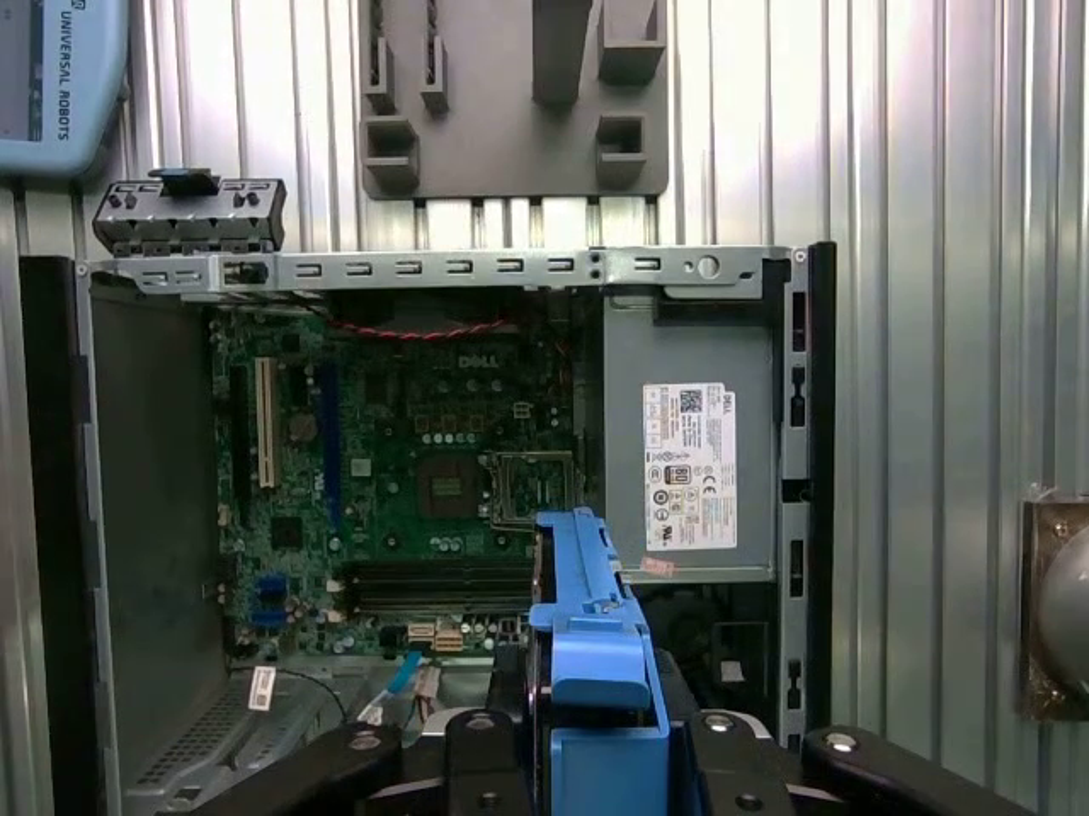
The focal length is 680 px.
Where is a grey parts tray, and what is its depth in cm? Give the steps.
Location: (497, 97)
Endpoints: (364, 99), (666, 99)
Span in pixels = 666 - 364 = 302 px
Actual span ~ 20.1 cm
Depth = focal length * actual span / span in pixels = 680 * 20.1 / 302 = 45.3 cm
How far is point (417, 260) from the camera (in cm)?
29.2
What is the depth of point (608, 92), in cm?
45.3
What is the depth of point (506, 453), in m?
0.444
